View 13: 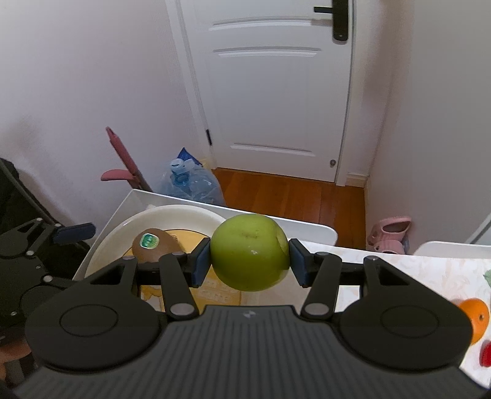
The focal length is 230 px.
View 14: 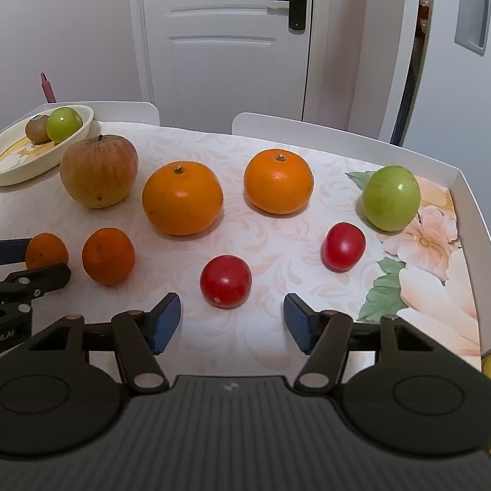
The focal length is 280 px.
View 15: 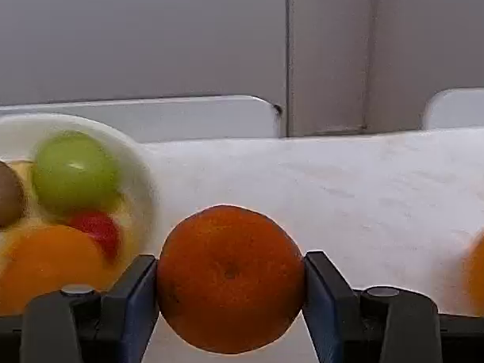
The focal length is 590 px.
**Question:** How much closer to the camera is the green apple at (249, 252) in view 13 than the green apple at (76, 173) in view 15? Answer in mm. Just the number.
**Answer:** 202

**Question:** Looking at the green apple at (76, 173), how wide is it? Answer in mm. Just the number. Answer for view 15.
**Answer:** 52

